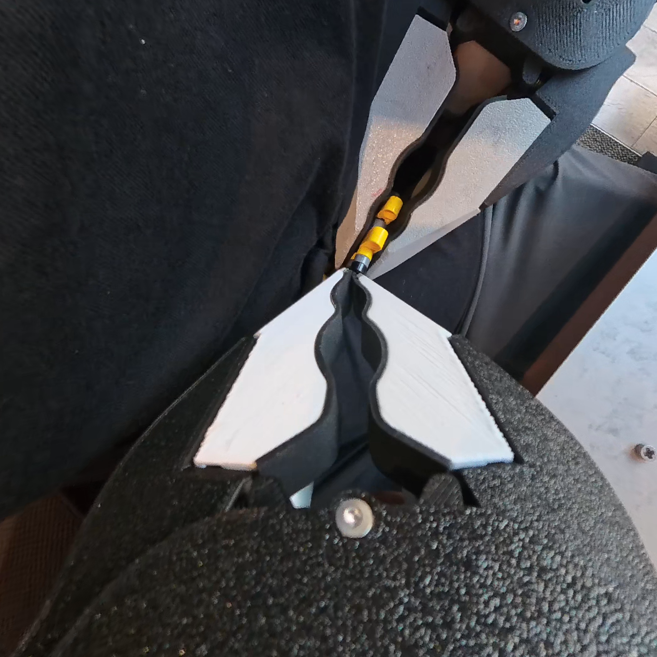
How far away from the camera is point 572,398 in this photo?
16.4 cm

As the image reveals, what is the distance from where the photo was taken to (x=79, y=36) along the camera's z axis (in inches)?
2.76

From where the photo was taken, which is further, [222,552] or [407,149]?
[407,149]

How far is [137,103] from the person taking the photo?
0.083m

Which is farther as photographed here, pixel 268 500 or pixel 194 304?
pixel 194 304

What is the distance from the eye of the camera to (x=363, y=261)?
14.6cm

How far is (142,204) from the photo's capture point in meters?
0.096

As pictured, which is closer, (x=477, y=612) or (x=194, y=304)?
(x=477, y=612)

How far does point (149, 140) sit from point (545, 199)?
0.264 m

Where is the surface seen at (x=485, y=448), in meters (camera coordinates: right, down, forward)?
(0.031, 0.023, 0.066)

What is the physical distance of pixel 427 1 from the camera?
0.108 metres

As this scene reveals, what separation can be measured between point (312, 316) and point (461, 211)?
82 millimetres

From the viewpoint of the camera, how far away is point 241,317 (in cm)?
14.9

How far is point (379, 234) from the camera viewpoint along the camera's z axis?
0.466 ft

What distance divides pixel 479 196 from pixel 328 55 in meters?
0.078

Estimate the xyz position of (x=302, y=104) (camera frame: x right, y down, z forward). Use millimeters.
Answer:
(-9, -81, 116)

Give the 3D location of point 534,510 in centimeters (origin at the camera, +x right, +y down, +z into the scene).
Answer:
(3.5, 3.0, 5.6)

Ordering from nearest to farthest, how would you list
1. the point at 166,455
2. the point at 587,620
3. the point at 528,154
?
the point at 587,620, the point at 166,455, the point at 528,154

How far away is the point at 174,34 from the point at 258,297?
3.61 inches

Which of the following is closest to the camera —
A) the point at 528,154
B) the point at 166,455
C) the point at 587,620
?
the point at 587,620

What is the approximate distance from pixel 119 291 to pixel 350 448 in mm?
190

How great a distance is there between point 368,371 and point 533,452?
14.5cm

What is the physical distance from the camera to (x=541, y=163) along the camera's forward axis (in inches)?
4.82
